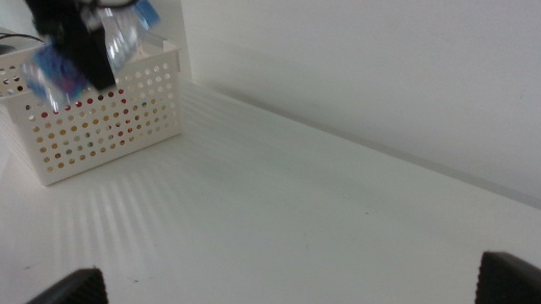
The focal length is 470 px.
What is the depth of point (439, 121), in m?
0.66
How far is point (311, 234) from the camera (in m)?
0.55
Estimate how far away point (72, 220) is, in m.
0.60
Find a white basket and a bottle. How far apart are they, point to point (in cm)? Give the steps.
White basket: at (69, 140), depth ≈ 66.6 cm
Bottle: at (57, 81), depth ≈ 49.1 cm
Offset across the image ≈ 7.6 cm
Depth offset = 66.6 − 49.1 = 17.5 cm
Straight-line distance = √(offset across the image² + depth offset²) = √(7.6² + 17.5²) = 19.1 cm
